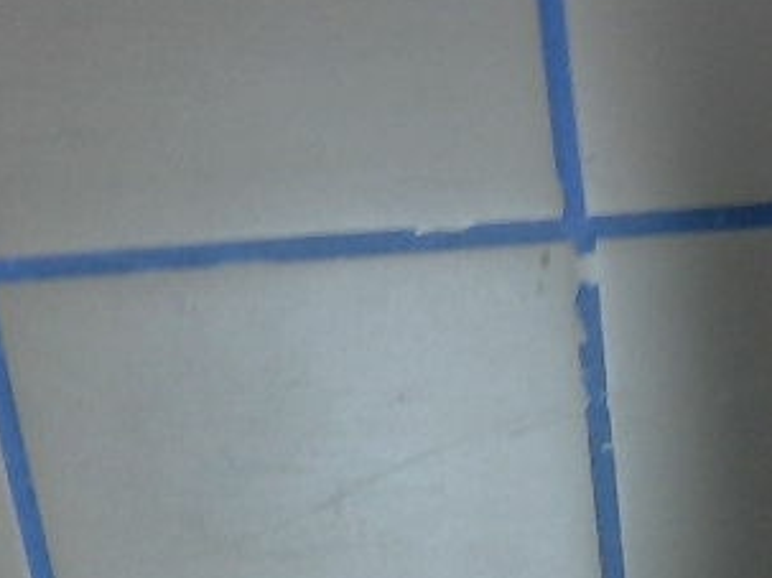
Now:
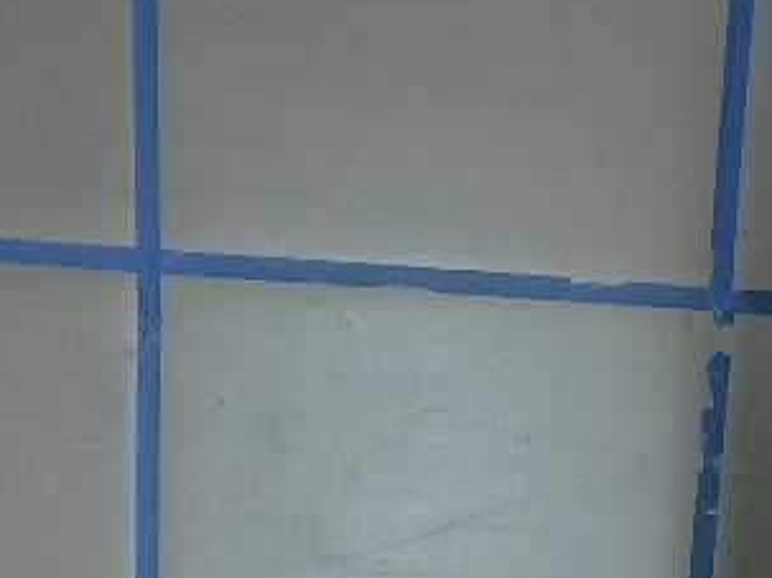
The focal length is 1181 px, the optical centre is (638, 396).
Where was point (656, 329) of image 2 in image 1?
[515, 267]
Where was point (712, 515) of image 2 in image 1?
[608, 450]
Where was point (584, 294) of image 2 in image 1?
[433, 240]
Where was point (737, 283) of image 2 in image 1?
[591, 210]
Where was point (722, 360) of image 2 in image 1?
[590, 290]
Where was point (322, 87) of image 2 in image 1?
[112, 60]
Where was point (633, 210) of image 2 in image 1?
[468, 143]
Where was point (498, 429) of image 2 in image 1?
[369, 393]
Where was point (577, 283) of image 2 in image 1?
[423, 233]
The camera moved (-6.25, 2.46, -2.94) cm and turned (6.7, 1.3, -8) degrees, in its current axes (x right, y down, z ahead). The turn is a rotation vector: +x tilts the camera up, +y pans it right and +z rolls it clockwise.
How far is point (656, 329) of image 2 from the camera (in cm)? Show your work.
Match in image 1: (515, 267)
Lens distortion: small
With the camera's turn undone = (515, 267) rotated by (-6.7, -1.3, 8) degrees = (498, 387)
Shift in x = 498 − 656 = -158 px
Pixels from centre = 498 − 638 = -140 px
Depth = (focal length × move right − pixels from centre × move ahead) ÷ shift = (1181 × (-6.25) − (-140) × (-2.94)) ÷ (-158) = (-7381.25 − 411.6) ÷ (-158) = -7792.85 ÷ (-158) = 49.3 cm
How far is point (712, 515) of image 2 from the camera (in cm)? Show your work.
Match in image 1: (608, 450)
Lens distortion: small
With the camera's turn undone = (608, 450) rotated by (-6.7, -1.3, 8) degrees = (564, 583)
Shift in x = 564 − 712 = -148 px
Pixels from centre = 564 − 638 = -74 px
Depth = (focal length × move right − pixels from centre × move ahead) ÷ shift = (1181 × (-6.25) − (-74) × (-2.94)) ÷ (-148) = (-7381.25 − 217.56) ÷ (-148) = -7598.81 ÷ (-148) = 51.3 cm
